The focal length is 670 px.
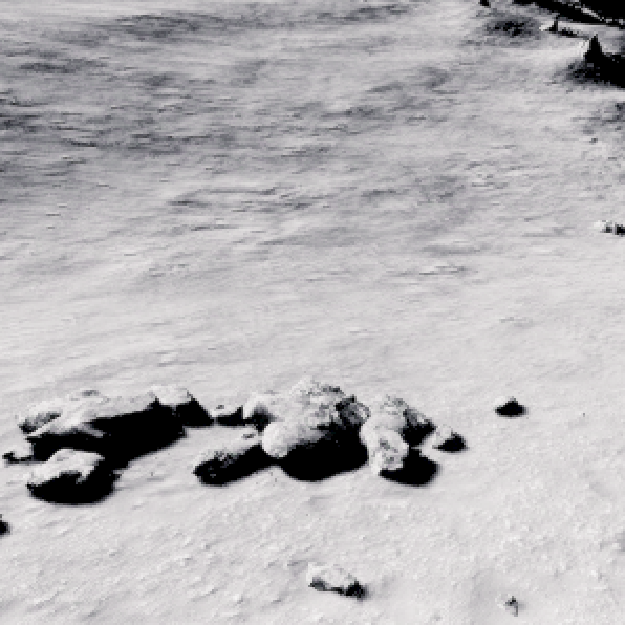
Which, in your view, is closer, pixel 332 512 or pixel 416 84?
pixel 332 512

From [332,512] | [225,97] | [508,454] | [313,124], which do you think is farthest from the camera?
[225,97]

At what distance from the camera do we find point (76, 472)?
35.1ft

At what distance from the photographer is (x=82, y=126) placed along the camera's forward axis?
38225 mm

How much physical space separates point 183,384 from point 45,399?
2427 mm

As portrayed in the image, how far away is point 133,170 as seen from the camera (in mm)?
33374

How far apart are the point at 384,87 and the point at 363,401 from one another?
174ft

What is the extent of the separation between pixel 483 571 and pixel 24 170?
2830 cm

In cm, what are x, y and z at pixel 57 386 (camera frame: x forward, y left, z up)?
(1446, 479, -130)

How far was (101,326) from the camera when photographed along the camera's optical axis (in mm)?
17959

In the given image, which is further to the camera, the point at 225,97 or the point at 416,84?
the point at 416,84

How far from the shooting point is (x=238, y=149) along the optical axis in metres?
39.7

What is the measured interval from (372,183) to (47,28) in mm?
42317

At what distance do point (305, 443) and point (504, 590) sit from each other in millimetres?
4052

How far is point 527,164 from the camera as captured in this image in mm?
42795

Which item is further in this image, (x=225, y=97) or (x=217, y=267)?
(x=225, y=97)

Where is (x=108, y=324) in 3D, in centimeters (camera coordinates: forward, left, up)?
(1811, 493, -13)

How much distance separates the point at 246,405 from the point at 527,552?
5.51 meters

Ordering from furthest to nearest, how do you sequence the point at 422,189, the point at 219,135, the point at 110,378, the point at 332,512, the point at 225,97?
the point at 225,97
the point at 219,135
the point at 422,189
the point at 110,378
the point at 332,512

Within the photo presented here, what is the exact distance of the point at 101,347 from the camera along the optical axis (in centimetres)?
1656

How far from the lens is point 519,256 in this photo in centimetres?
2628

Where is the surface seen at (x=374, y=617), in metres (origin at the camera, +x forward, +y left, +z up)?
(7.81, -0.75, -3.23)

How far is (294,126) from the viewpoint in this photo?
46379 mm
